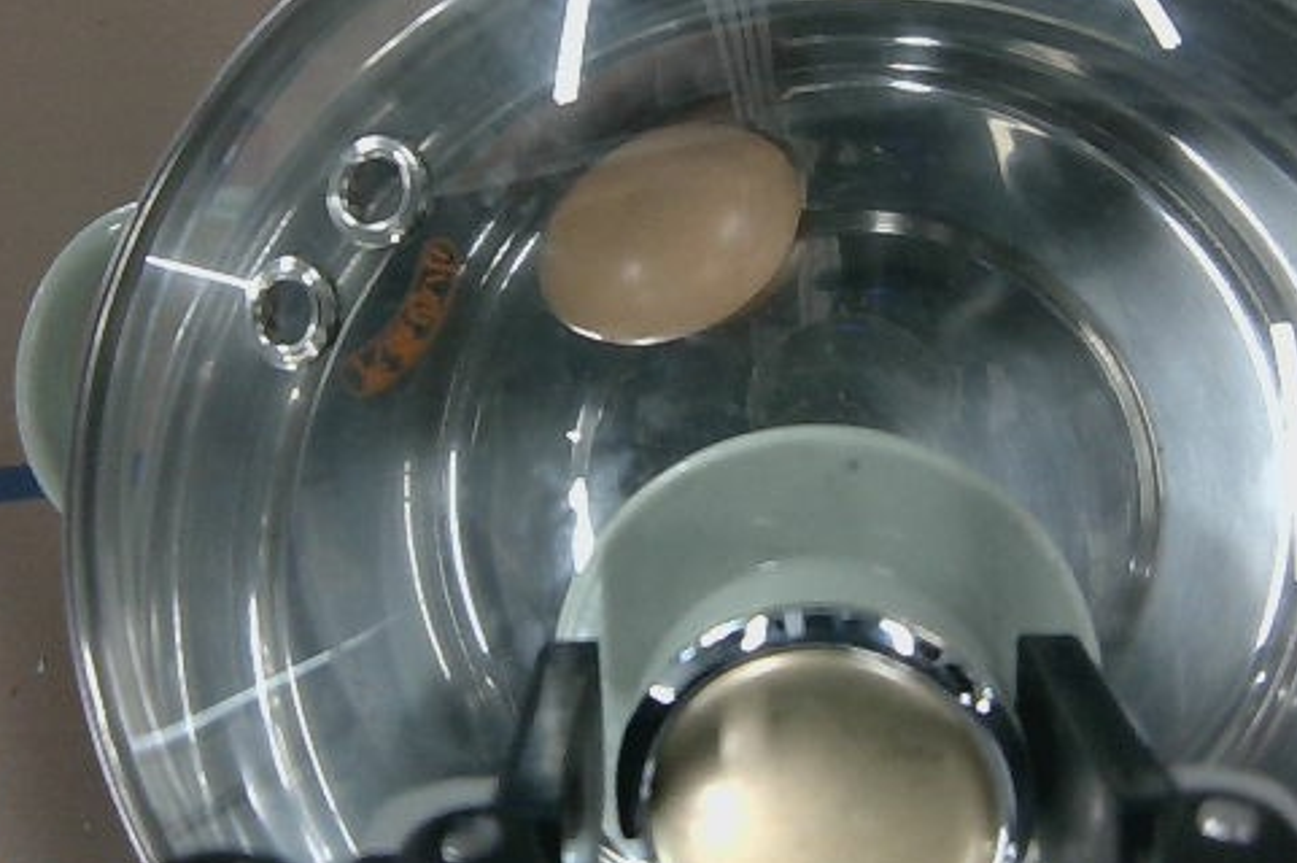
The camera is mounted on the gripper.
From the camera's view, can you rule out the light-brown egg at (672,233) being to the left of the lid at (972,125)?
no
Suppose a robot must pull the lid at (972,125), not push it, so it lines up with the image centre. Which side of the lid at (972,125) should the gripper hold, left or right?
left
